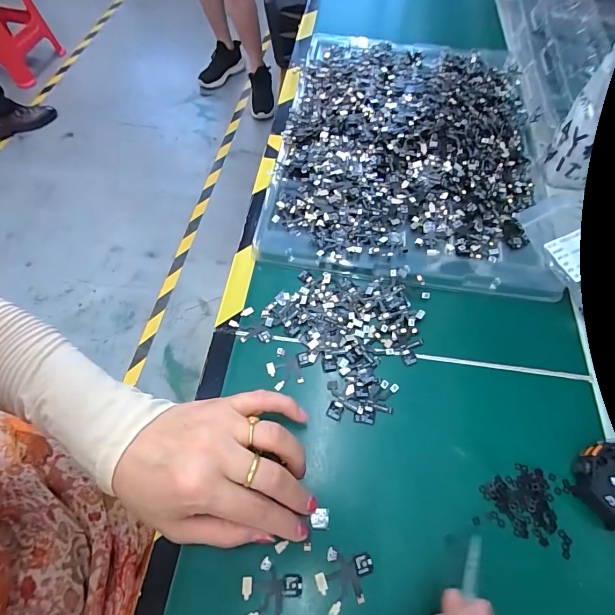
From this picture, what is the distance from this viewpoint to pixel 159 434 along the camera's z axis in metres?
0.229

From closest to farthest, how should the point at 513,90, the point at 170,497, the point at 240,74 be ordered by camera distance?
the point at 170,497, the point at 513,90, the point at 240,74

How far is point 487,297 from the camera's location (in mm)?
322

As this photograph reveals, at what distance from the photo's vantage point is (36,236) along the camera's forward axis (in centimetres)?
134.8

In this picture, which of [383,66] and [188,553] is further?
[383,66]

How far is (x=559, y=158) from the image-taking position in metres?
0.369

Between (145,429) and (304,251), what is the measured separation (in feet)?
0.610

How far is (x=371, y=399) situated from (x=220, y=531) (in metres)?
0.130

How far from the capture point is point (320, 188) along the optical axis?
352mm

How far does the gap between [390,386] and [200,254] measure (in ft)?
3.783

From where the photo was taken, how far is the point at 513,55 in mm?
497

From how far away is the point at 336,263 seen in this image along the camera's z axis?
32.2cm

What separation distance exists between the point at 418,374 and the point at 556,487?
114 mm

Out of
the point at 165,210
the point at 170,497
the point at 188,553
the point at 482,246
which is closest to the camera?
the point at 170,497

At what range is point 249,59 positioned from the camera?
7.195ft

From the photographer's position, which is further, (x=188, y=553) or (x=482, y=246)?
(x=482, y=246)

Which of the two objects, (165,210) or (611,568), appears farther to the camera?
(165,210)

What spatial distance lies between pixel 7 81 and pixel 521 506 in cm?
251.6

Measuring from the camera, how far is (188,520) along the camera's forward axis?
21.0 centimetres

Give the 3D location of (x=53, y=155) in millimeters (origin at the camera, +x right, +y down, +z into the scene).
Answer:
(-1108, -665, 1587)

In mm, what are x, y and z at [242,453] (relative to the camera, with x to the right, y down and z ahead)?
(-38, 87, 216)

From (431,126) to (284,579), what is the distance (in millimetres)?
412

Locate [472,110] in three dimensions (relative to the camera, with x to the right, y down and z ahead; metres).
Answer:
(0.182, -0.217, 0.400)
